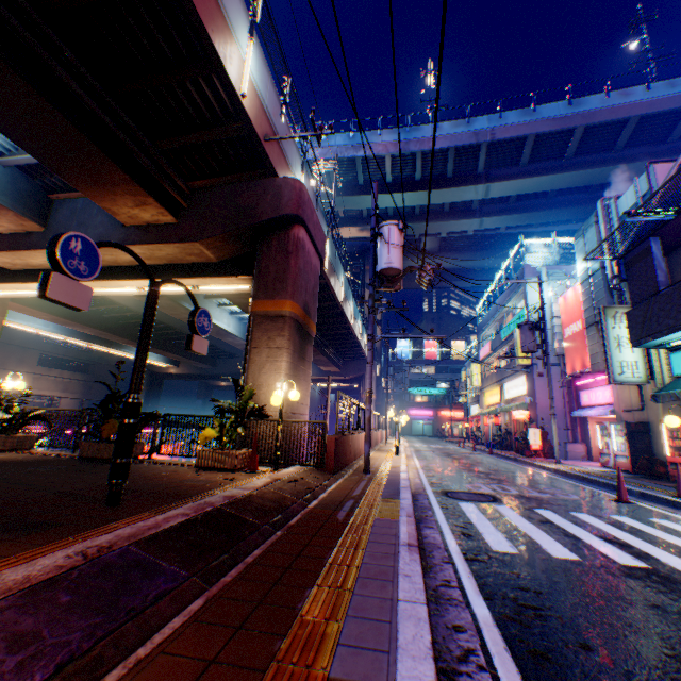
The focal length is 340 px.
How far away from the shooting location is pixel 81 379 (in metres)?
49.3

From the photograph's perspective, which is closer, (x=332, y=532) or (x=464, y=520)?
(x=332, y=532)

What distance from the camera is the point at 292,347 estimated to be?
10812 mm

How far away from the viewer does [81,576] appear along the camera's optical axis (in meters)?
2.46

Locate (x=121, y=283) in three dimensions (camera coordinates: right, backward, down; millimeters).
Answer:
(-8710, -13562, -2267)

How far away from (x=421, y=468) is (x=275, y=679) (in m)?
12.8

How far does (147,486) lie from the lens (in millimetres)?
5742

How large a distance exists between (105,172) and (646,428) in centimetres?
2148

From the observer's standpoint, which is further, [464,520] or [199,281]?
[199,281]

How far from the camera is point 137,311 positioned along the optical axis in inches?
1069

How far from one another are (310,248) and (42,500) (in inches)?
400

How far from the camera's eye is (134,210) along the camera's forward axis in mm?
11148

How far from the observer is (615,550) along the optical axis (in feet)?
16.1

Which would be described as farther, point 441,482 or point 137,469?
point 441,482

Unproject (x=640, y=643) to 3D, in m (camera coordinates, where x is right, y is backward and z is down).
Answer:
(2.38, -2.70, 2.40)

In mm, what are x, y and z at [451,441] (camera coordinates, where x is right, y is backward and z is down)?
(14430, -44188, 13049)

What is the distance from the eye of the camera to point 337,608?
2.59 metres

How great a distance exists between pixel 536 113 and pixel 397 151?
36.8ft

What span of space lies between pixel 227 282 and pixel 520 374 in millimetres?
20977

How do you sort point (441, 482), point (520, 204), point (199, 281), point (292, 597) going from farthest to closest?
point (520, 204), point (199, 281), point (441, 482), point (292, 597)

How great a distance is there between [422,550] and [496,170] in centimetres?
3462

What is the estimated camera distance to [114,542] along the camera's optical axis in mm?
3039

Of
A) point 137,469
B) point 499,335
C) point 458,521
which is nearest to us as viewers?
point 458,521
